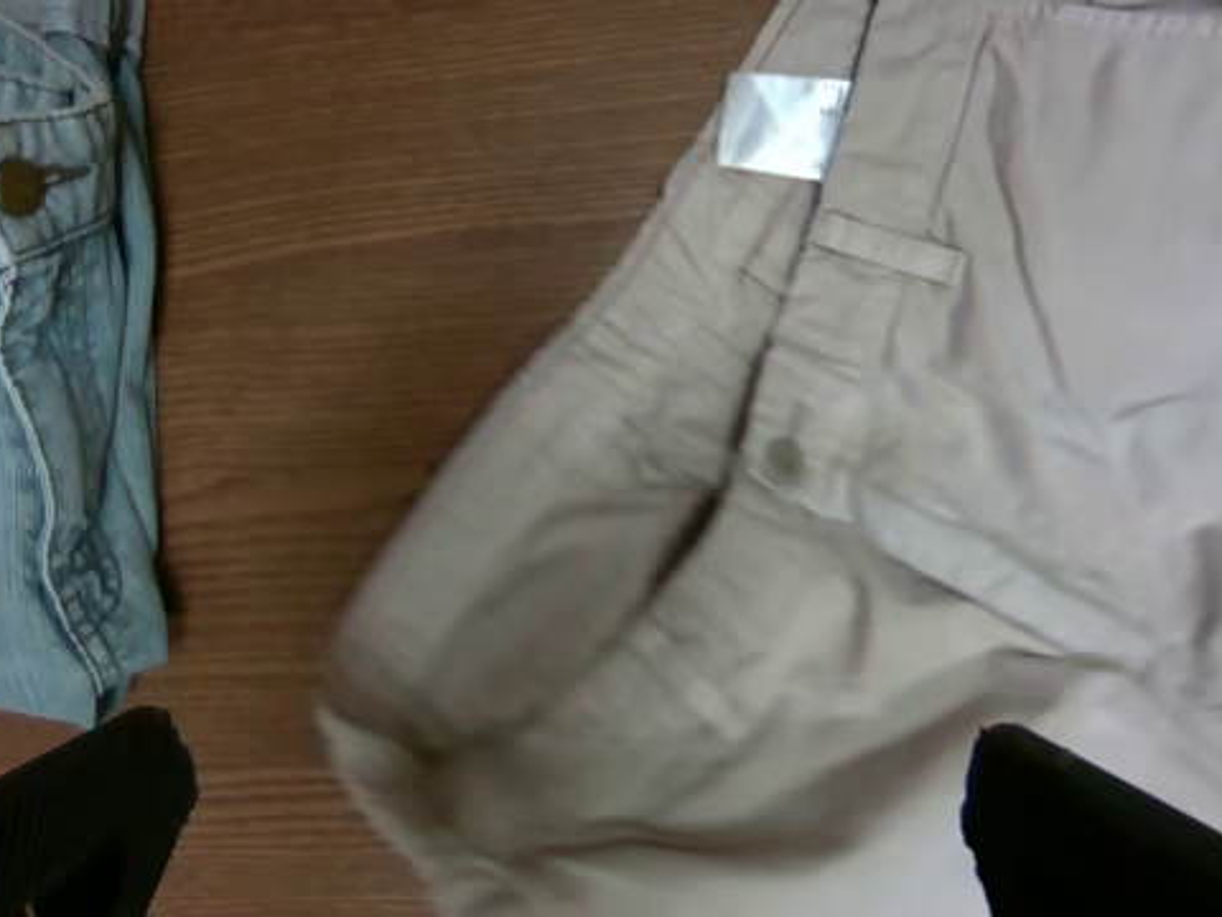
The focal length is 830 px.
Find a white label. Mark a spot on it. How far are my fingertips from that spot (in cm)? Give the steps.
Where the fingertips would meet: pixel (570, 752), depth ≈ 9.5 cm
White label: pixel (782, 110), depth ≈ 30.8 cm
Forward = object depth − fingertip depth = 30.8 − 9.5 = 21.3 cm
Right of the fingertips ≈ 7.7 cm
Down from the fingertips ≈ -16.4 cm
Distance = √(forward² + right² + down²) = √(21.3² + 7.7² + (-16.4)²) = 28.0 cm
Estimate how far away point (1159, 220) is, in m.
0.30
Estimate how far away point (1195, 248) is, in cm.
29.7
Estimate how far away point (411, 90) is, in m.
0.32
